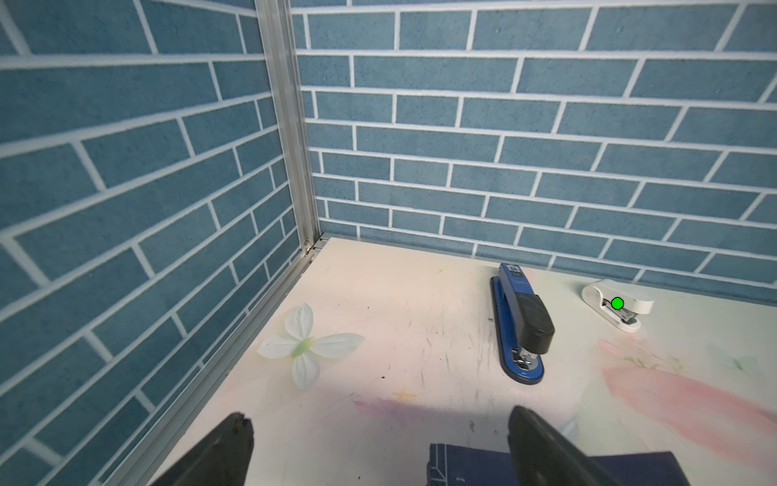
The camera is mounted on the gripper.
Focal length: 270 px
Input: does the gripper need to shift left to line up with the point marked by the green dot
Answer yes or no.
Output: No
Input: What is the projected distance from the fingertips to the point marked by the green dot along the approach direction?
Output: 203mm
